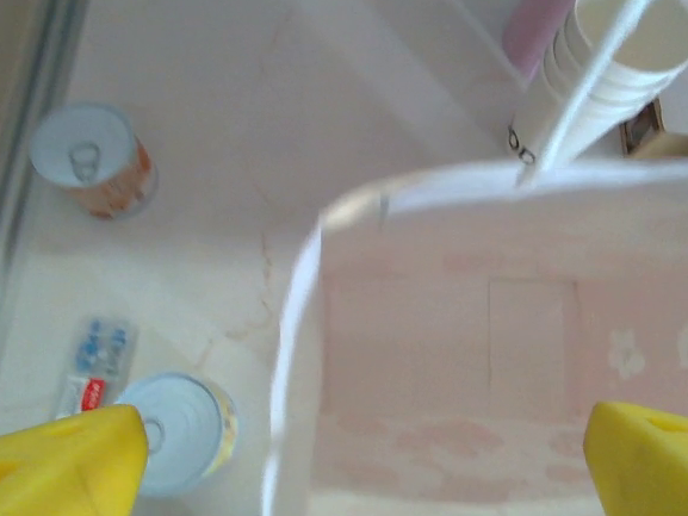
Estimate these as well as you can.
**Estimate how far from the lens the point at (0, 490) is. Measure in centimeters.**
6.4 centimeters

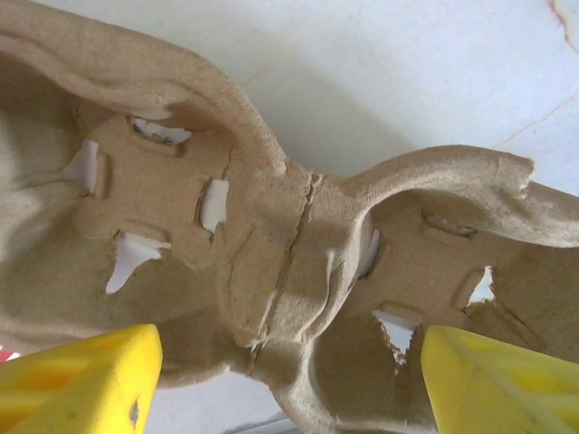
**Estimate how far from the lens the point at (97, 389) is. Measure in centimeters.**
6.5 centimeters

